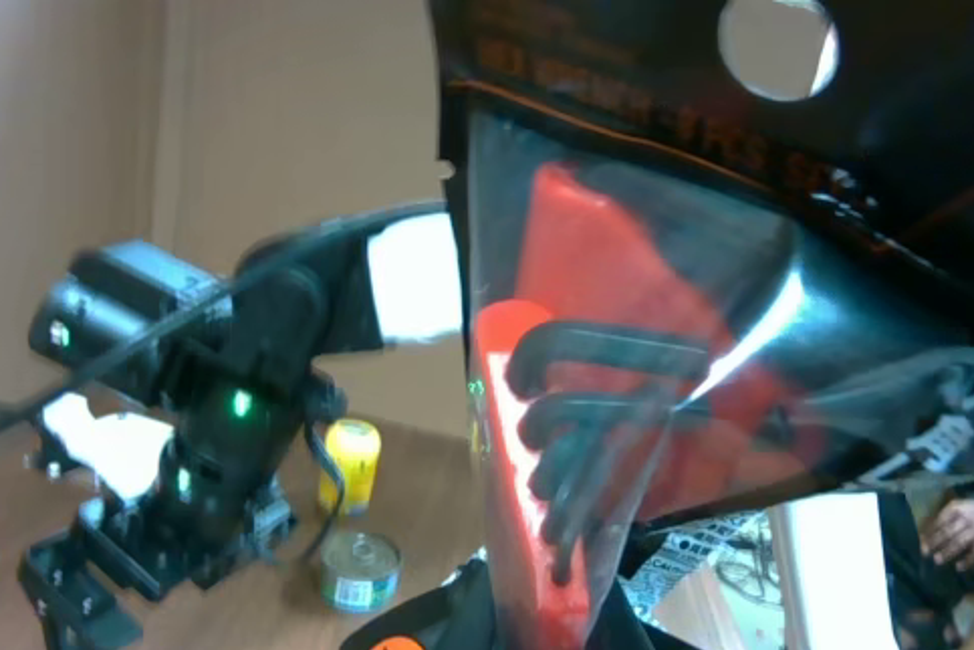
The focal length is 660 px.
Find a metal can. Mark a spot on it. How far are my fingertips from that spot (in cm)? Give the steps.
Where the fingertips would meet: at (541, 596), depth ≈ 9.5 cm
Metal can: at (359, 556), depth ≈ 59.8 cm
Ahead = object depth - fingertip depth = 59.8 - 9.5 = 50.3 cm
Right of the fingertips ≈ -17.1 cm
Down from the fingertips ≈ 14.1 cm
Straight-line distance = √(ahead² + right² + down²) = √(50.3² + (-17.1)² + 14.1²) = 55.0 cm
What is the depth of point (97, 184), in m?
0.727
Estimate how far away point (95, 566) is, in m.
0.327
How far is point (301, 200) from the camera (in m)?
0.849
